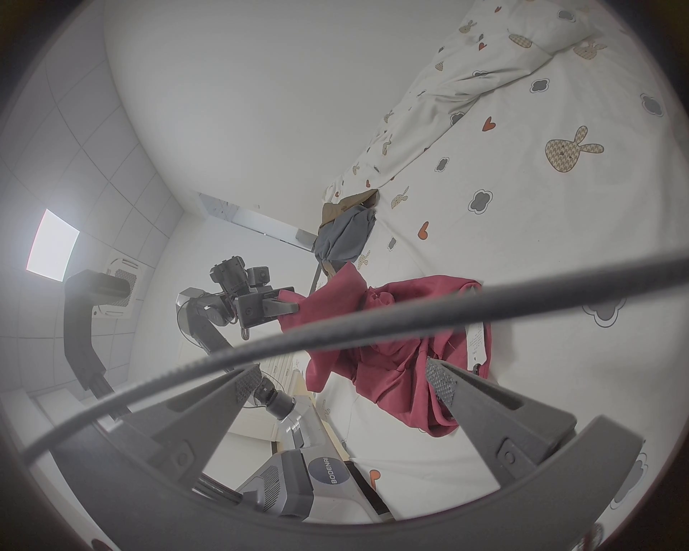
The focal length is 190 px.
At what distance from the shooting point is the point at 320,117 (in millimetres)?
950

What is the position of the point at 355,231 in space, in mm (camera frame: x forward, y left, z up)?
(686, -46, 166)

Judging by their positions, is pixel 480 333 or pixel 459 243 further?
pixel 459 243

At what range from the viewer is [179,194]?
2.265 metres

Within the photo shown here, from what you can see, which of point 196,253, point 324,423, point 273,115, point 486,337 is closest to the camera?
point 486,337

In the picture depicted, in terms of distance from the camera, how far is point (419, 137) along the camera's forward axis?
46.5cm

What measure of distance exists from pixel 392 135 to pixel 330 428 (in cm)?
97.4

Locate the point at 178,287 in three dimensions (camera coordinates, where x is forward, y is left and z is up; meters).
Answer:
(2.394, 2.668, -0.181)

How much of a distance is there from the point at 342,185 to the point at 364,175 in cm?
30.2

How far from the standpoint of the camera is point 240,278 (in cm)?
33.4

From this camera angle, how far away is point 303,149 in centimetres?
122.6

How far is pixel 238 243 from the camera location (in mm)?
2993

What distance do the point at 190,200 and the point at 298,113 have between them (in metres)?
2.627

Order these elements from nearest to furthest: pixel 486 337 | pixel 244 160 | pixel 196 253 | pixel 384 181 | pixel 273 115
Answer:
pixel 486 337, pixel 384 181, pixel 273 115, pixel 244 160, pixel 196 253

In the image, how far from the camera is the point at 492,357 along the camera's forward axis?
16.6 cm

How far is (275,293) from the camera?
0.982ft

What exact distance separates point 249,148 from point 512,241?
6.095ft

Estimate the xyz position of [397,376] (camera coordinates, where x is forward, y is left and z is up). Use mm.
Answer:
(262, -83, -155)

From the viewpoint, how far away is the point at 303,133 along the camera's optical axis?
1.091 metres

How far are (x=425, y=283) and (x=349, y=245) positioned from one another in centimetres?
44.4

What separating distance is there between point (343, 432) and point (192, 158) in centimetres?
265.0

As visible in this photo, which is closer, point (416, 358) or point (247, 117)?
point (416, 358)

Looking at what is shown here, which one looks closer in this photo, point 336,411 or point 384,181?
point 336,411
